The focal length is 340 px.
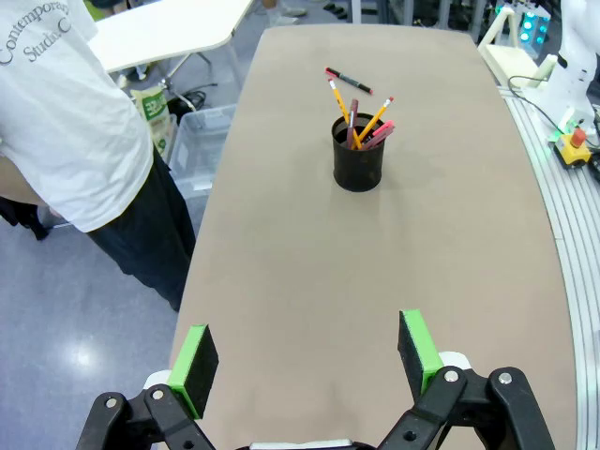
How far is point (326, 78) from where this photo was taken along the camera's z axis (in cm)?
71.8

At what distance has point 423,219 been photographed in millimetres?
515

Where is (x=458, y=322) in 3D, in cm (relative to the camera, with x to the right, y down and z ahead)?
(21.4, 12.8, 42.9)

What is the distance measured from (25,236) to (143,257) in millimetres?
1773

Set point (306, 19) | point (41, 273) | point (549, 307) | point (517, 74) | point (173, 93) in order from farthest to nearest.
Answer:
point (306, 19) > point (173, 93) > point (41, 273) > point (517, 74) > point (549, 307)

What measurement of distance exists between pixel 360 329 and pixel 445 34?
0.846m

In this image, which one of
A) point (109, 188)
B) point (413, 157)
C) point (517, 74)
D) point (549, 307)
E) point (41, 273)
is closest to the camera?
point (549, 307)

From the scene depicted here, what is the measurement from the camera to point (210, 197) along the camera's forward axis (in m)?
0.578

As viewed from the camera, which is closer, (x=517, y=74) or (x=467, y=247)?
(x=467, y=247)

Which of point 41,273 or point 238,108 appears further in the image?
point 41,273

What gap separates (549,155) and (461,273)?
56.4cm

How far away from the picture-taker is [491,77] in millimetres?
691

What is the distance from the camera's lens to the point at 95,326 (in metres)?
1.433

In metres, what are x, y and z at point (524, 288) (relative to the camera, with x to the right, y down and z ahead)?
(0.335, 0.087, 0.439)

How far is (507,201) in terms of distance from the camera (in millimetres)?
517

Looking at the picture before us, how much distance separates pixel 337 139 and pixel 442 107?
0.298 m

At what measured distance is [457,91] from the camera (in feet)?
2.187

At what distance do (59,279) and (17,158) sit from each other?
4.692ft

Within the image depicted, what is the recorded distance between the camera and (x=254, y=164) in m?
0.605

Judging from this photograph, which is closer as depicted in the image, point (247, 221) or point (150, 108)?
point (247, 221)

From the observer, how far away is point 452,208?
521 mm

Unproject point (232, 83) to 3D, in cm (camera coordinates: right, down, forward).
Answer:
(-52.1, -106.7, 228.1)

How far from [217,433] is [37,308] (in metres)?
1.842
